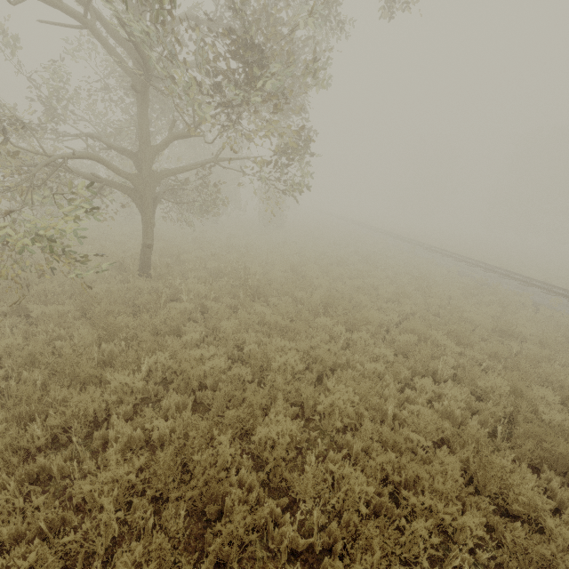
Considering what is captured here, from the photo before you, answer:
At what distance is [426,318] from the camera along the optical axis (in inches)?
389

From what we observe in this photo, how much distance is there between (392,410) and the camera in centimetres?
530

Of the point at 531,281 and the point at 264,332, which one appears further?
the point at 531,281

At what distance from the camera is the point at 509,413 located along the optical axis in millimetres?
5766

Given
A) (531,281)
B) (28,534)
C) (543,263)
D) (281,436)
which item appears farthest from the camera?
(543,263)

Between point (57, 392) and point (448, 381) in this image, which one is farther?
point (448, 381)

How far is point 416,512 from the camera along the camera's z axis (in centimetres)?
357

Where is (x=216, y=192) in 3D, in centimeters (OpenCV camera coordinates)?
(-255, -345, 1066)

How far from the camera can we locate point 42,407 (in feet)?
13.6

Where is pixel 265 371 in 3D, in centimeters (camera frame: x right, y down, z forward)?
(-39, 176, 576)

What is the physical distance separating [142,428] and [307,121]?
1059 cm

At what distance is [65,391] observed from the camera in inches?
173

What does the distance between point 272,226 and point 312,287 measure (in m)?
14.5

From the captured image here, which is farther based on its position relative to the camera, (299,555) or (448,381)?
(448,381)

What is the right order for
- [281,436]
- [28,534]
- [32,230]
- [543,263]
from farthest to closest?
[543,263] > [32,230] > [281,436] > [28,534]

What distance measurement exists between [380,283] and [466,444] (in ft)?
30.6

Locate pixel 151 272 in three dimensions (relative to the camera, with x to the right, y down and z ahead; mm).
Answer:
(-4384, -396, 9383)

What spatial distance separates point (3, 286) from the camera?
7.65 m

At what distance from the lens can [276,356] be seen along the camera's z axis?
5.80 m

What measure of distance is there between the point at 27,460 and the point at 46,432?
0.37 metres

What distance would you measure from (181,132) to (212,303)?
500 centimetres
